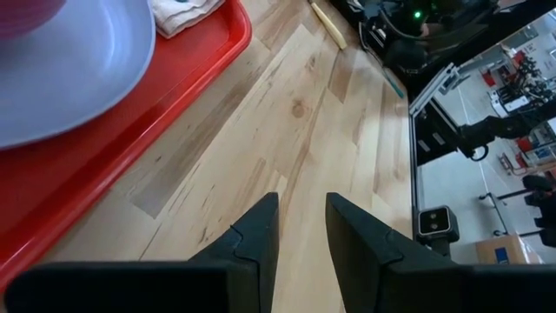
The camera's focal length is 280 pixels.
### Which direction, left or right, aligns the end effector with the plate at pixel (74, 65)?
left

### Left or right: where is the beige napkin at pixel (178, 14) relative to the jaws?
left

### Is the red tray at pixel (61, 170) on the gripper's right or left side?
left

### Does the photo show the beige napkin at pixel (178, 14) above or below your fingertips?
above

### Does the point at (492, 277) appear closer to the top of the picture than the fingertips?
no

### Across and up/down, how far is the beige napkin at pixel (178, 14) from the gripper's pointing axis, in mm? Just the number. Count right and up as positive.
[-114, 96]

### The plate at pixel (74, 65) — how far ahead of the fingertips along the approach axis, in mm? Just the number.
117

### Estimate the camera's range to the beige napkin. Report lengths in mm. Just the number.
283

